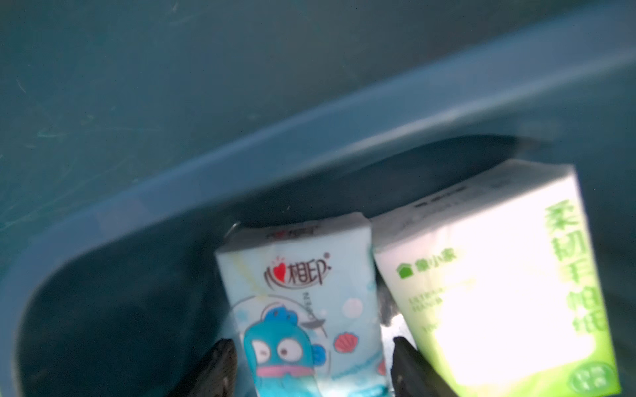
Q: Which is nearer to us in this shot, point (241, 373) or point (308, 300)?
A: point (308, 300)
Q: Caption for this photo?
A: Two small tissue packs sit side by side in a dark blue bin.
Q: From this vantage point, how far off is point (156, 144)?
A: 3.8 inches
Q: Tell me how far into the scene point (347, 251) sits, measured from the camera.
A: 3.1 inches
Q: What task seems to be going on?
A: The gripper seems to be picking up or placing the pack with the blue cartoon character.
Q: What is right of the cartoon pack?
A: a white and green pack
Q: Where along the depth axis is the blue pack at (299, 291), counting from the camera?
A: 3.3 inches
